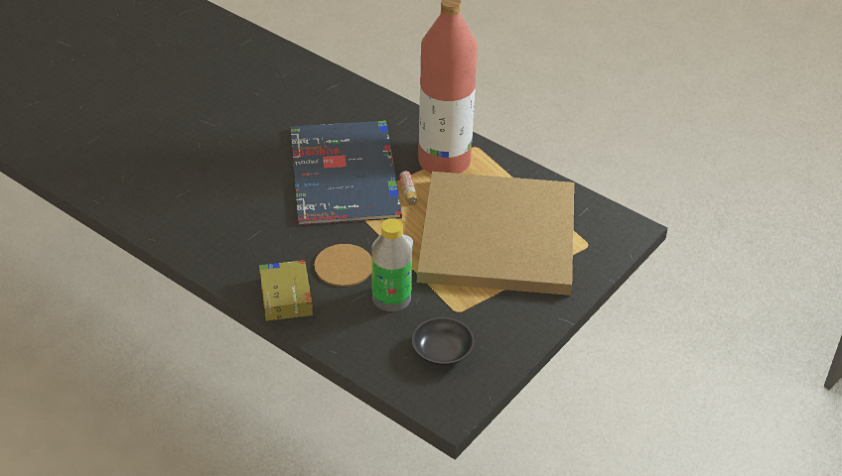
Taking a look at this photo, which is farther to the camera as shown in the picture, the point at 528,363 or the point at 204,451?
the point at 204,451

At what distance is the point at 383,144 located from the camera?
87.26 inches

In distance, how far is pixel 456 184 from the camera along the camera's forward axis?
212.3cm

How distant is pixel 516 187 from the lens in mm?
2120

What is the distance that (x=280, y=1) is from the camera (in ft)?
11.864

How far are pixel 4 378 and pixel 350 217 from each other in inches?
37.40

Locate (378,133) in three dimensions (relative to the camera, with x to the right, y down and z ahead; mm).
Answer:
(-72, -178, 2237)

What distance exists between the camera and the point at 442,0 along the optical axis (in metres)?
1.994

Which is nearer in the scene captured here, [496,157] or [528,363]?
[528,363]

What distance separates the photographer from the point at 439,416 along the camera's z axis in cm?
180.7

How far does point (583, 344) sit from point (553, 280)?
2.539 feet

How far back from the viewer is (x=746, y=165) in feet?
10.314

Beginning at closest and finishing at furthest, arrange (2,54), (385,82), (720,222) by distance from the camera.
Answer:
(2,54)
(720,222)
(385,82)

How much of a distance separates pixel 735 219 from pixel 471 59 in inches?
46.71

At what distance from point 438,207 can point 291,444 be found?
677 millimetres

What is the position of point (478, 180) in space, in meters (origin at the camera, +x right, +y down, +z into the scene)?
(0.092, -0.092, 2.131)

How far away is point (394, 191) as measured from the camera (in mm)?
2129

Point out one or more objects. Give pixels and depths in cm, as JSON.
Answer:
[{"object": "bottle", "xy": [391, 268], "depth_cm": 188.8}, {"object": "box", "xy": [285, 290], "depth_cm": 193.6}]
